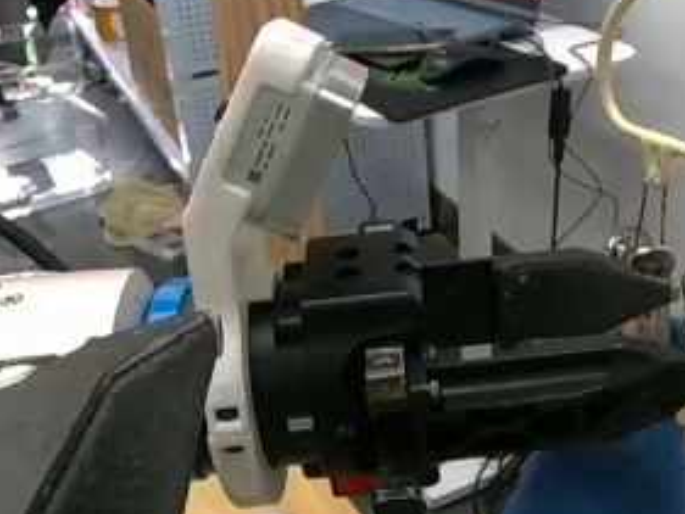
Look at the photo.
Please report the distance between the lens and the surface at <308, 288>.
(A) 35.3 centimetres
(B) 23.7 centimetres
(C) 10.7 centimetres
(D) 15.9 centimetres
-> (B)
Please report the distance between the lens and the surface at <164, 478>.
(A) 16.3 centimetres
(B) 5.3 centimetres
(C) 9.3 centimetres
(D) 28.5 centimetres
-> (C)
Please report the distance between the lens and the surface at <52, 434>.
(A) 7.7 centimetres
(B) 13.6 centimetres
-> (A)
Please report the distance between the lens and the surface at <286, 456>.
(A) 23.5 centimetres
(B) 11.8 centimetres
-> (A)
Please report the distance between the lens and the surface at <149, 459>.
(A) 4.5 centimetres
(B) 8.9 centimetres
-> (B)
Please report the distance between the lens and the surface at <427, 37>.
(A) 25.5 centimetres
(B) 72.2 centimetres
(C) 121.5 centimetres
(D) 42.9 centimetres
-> (C)
